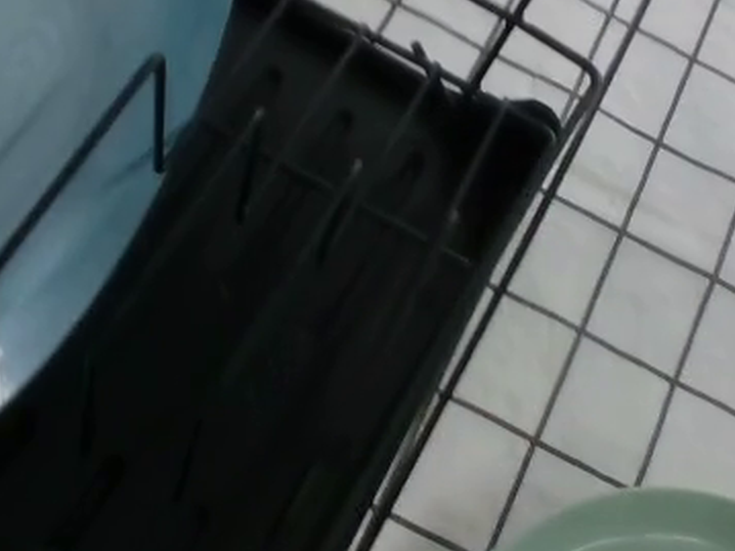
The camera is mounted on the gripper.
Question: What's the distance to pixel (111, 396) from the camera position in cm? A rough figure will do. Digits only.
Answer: 38

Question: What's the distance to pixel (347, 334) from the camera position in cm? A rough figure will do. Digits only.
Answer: 41

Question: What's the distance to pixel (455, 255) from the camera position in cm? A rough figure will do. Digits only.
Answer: 43

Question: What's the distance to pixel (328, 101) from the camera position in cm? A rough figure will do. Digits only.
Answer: 45

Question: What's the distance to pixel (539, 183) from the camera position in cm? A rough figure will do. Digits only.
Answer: 44

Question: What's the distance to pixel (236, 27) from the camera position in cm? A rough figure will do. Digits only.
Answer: 45

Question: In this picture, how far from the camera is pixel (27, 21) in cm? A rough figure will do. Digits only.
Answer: 31

